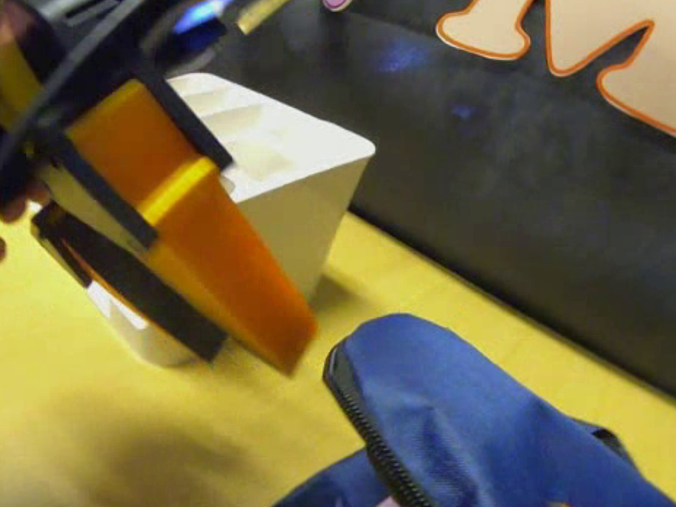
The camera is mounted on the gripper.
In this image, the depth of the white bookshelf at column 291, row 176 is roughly 363mm.
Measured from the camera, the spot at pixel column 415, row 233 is 669mm away.
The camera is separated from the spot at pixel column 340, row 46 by 639mm.
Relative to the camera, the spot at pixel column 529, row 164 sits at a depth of 537mm.
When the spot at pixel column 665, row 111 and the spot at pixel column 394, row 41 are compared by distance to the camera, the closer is the spot at pixel column 665, row 111.
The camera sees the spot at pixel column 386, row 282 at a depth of 560mm.
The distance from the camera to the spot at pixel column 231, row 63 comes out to 712mm.
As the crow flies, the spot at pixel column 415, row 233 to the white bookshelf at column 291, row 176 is 342mm.
